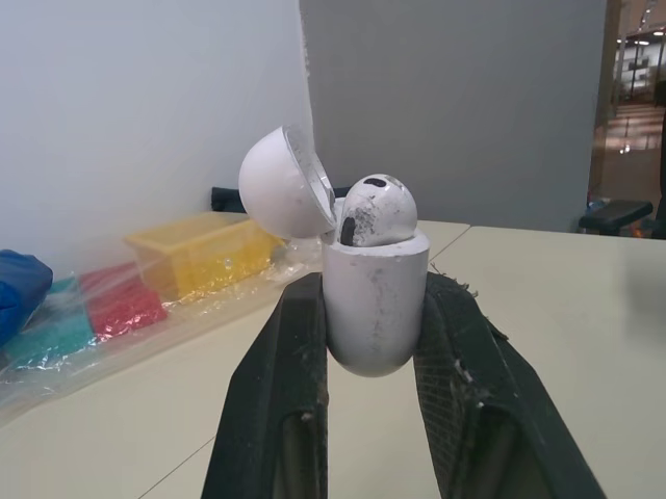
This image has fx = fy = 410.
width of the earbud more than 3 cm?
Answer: no
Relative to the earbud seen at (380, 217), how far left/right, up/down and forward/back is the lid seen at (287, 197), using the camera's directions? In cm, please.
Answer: left: 1.6 cm; up: 0.3 cm; back: 0.2 cm
